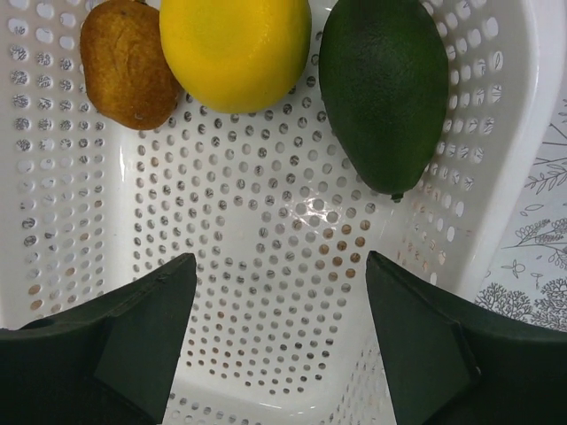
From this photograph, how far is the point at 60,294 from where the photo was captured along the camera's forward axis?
0.236 m

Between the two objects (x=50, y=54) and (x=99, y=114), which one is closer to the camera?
(x=50, y=54)

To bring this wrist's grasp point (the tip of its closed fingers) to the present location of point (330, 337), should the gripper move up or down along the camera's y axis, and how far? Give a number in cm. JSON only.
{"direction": "down", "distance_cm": 7.0}

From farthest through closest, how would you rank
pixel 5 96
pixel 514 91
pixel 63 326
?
pixel 5 96, pixel 514 91, pixel 63 326

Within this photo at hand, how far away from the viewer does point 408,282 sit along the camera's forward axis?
10.7 centimetres

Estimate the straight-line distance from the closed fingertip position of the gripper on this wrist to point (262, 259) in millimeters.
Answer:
99

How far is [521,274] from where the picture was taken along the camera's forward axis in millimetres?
215

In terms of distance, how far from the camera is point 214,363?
289 millimetres

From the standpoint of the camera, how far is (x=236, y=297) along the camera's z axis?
262 mm

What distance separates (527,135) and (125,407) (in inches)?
5.62

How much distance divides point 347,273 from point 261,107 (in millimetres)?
123

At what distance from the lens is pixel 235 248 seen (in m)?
0.249

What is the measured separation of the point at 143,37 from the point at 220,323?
202 mm

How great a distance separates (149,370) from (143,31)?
0.162 meters

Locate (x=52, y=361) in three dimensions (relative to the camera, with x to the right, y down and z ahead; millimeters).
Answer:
(-39, 24, 58)

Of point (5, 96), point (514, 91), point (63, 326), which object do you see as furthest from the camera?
point (5, 96)

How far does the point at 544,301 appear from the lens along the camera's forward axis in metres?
0.217

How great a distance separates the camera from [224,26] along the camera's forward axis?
0.150m

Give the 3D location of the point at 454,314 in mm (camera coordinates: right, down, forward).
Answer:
(41, 23, 82)

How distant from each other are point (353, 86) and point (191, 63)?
7.4 centimetres

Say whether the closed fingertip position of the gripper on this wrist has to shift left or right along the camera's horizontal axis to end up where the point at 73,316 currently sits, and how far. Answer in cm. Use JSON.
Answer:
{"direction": "left", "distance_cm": 4.8}

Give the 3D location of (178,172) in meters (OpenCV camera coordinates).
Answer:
(-0.073, -0.030, 0.240)

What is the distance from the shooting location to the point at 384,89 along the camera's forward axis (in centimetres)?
14.9

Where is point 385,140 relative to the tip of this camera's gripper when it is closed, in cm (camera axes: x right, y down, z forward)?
(4.8, -5.4, 1.0)

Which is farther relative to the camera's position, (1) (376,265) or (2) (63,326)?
(1) (376,265)

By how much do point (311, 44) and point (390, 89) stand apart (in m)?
0.071

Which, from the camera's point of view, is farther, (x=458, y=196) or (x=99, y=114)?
(x=99, y=114)
